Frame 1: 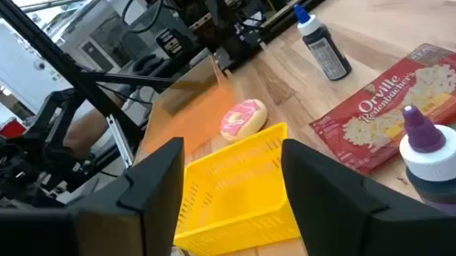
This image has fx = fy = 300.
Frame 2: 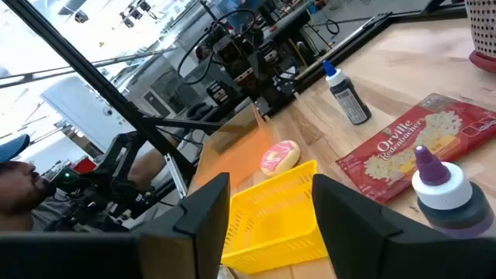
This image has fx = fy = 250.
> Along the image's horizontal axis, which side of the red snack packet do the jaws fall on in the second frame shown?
left
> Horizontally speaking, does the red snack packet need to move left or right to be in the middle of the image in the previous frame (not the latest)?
left
